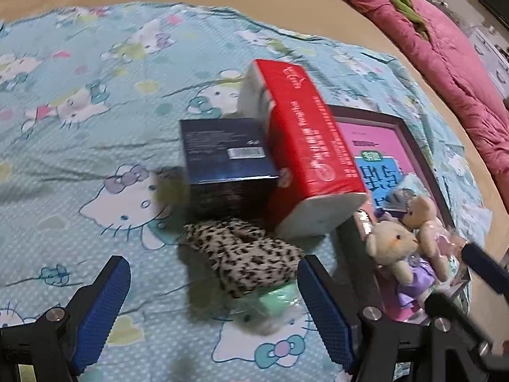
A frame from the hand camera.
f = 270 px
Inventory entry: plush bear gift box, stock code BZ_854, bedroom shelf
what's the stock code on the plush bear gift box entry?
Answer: BZ_854
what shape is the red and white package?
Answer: It's a long rectangular block.
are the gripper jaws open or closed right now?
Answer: They're open, with a gap between the two fingers.
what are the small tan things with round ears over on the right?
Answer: They look like small plush teddy bears.
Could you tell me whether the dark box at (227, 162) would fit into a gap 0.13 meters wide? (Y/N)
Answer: Y.
